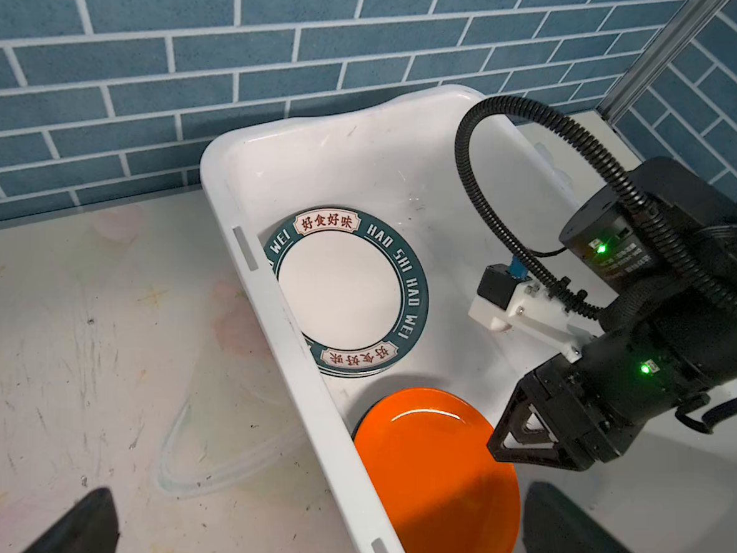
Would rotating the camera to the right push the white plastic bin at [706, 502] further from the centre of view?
no

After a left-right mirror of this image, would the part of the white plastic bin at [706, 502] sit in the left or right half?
left

